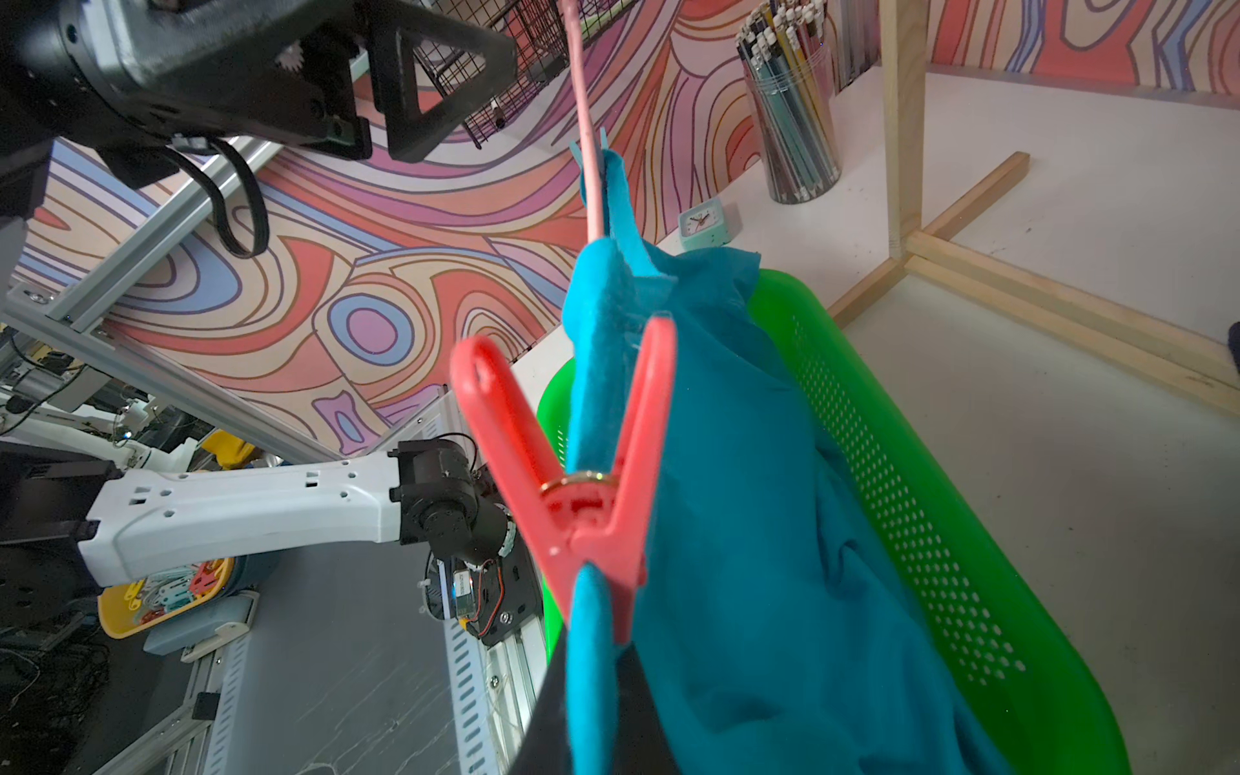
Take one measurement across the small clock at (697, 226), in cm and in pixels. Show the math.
Physical span ≈ 6.0 cm
Edges: (680, 231), (725, 219)
Span in the image = √((725 - 680)² + (231 - 219)²) = 47 px
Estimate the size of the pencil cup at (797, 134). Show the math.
Physical span ≈ 15.3 cm
Edges: (787, 55), (806, 200)
Span in the image = √((806 - 787)² + (200 - 55)²) = 146 px
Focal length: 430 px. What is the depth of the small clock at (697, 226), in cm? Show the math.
Distance = focal length · physical span / span in the image = 430 · 6.0 / 47 = 54.9 cm
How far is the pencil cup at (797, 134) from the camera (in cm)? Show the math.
Distance = focal length · physical span / span in the image = 430 · 15.3 / 146 = 45.1 cm
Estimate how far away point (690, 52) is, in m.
0.580
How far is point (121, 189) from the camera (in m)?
0.441
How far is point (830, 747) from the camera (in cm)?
19.2
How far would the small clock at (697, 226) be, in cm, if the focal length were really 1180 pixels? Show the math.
Distance = focal length · physical span / span in the image = 1180 · 6.0 / 47 = 150.6 cm
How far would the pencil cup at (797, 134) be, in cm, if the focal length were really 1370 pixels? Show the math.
Distance = focal length · physical span / span in the image = 1370 · 15.3 / 146 = 143.6 cm
